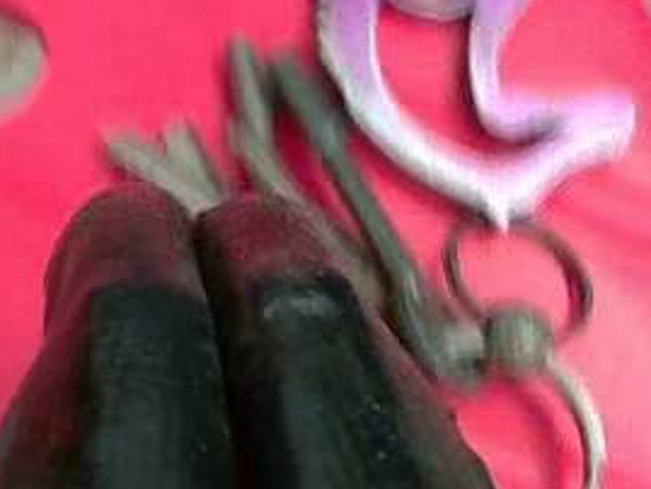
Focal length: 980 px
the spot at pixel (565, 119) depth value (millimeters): 177
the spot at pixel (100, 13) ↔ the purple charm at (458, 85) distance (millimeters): 66
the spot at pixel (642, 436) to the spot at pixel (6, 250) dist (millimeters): 101
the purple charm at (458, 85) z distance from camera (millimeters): 181
